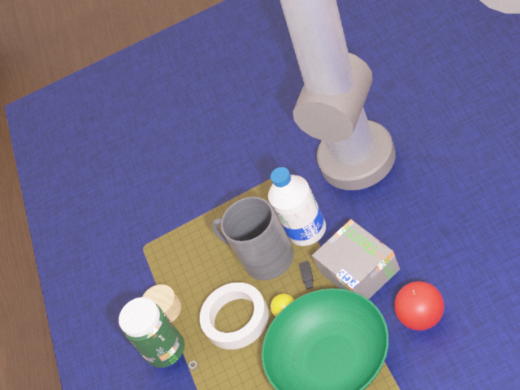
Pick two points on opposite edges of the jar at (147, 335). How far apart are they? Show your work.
Real size: about 6.6 cm
Edge pixels: (135, 346), (167, 318)
Size in pixels = sqrt((167 - 135)^2 + (346 - 318)^2) = 43 px
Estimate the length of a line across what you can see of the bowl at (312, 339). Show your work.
Real size: about 18.8 cm
Edge pixels: (264, 339), (387, 339)
Size in pixels = 387 - 264 = 123 px
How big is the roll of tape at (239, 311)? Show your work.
Real size: about 10.5 cm
Edge pixels: (206, 334), (262, 297)
Size in pixels = sqrt((262 - 206)^2 + (334 - 297)^2) = 67 px
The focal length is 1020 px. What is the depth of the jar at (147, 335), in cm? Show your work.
Depth = focal length * real size / size in pixels = 1020 * 6.6 / 43 = 156.6 cm
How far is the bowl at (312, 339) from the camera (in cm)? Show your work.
Depth = focal length * real size / size in pixels = 1020 * 18.8 / 123 = 155.9 cm
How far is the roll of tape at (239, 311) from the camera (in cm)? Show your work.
Depth = focal length * real size / size in pixels = 1020 * 10.5 / 67 = 159.9 cm
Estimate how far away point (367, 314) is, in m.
1.529
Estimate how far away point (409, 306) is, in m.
1.474
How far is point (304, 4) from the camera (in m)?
1.407
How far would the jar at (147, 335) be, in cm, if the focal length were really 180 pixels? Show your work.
Depth = focal length * real size / size in pixels = 180 * 6.6 / 43 = 27.6 cm
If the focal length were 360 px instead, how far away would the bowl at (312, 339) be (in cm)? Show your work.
Depth = focal length * real size / size in pixels = 360 * 18.8 / 123 = 55.0 cm
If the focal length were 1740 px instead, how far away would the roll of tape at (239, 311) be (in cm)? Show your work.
Depth = focal length * real size / size in pixels = 1740 * 10.5 / 67 = 272.7 cm
